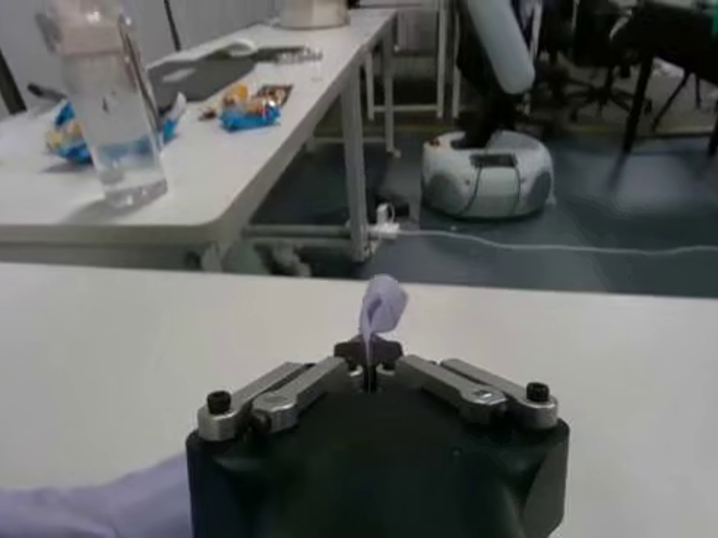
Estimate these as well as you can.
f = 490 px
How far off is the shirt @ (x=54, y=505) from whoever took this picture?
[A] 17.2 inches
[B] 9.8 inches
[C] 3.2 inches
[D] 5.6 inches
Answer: B
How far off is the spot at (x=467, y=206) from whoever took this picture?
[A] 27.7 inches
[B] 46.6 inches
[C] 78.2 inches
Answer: C
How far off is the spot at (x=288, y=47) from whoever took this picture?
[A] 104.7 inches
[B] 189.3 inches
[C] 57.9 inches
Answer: C
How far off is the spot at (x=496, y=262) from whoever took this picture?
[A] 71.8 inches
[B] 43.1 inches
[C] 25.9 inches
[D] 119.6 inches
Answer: A
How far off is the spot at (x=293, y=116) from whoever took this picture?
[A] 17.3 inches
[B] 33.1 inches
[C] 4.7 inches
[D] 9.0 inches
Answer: B
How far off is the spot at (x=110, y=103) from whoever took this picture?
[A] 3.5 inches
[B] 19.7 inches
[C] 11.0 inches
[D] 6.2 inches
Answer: B
